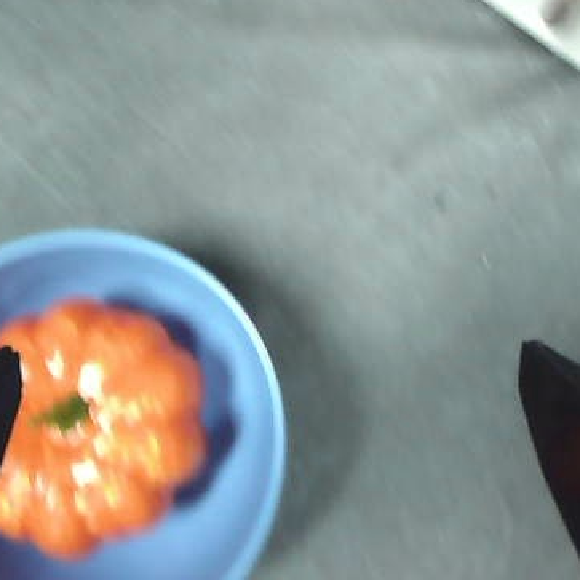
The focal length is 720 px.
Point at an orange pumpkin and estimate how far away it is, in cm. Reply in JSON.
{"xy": [106, 436], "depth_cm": 22.4}
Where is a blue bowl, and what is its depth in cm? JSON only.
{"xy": [213, 536], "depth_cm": 24.7}
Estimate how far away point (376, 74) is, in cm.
32.9
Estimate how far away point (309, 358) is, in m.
0.290
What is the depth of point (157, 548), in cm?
25.5
